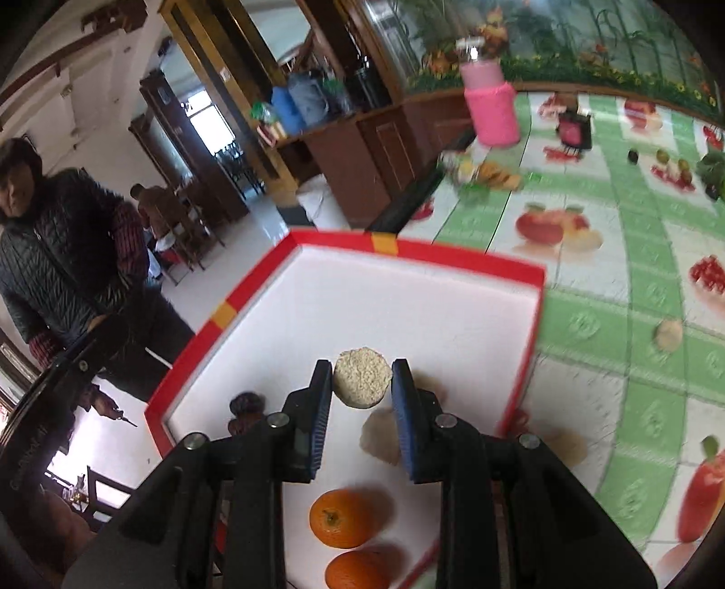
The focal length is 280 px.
What's the camera depth reading for the point at 548,368?
5.5 inches

How much farther into the scene does the point at 534,167 lie than the point at 517,364?
5.5 inches

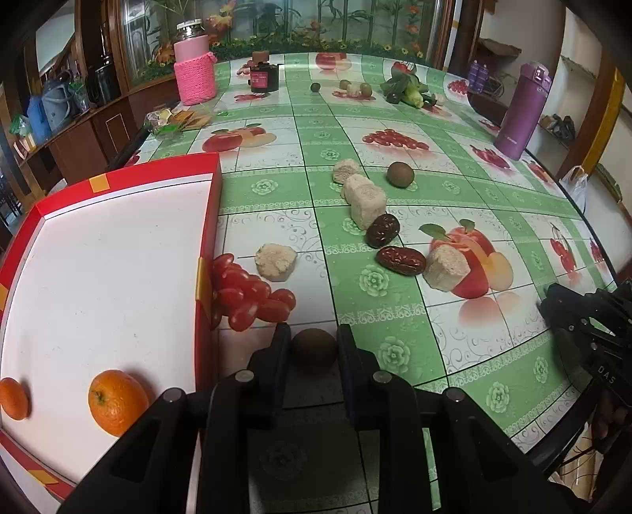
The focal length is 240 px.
What's the camera depth reading for the point at 268,222?
6.9 inches

How much farther into the scene does the point at 228,163 lie than the point at 313,222?
1.8 inches

